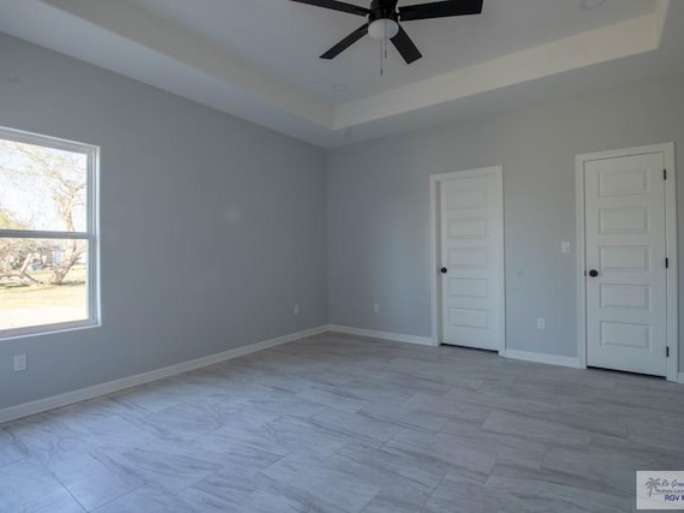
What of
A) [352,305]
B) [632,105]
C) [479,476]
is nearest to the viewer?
[479,476]

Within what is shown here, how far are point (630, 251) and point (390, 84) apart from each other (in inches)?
118

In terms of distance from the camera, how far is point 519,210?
4.22 m

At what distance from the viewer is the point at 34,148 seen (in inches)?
119

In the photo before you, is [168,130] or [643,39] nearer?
[643,39]

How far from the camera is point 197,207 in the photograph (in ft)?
13.4

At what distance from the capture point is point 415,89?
4181 mm

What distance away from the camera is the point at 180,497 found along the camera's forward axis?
6.31ft

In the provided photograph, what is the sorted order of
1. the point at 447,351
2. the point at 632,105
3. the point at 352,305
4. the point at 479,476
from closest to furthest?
1. the point at 479,476
2. the point at 632,105
3. the point at 447,351
4. the point at 352,305

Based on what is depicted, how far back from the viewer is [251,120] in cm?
462

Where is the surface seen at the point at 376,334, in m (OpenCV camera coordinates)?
(0.50, 1.11, 5.36)

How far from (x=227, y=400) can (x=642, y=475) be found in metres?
2.83

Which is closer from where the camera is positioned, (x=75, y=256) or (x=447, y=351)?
(x=75, y=256)

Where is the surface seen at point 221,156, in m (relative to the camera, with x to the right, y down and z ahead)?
(-1.39, -1.15, 4.33)

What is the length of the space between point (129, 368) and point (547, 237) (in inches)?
174

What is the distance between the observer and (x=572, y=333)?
3932mm

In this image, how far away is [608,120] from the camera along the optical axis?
3.71 meters

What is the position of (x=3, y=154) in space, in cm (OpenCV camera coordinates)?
(-260, -78, 287)

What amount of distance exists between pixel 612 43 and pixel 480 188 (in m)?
1.80

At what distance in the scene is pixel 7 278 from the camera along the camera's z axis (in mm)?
2910

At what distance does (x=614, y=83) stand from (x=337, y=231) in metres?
3.68

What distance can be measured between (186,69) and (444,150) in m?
3.02

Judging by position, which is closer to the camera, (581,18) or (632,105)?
(581,18)
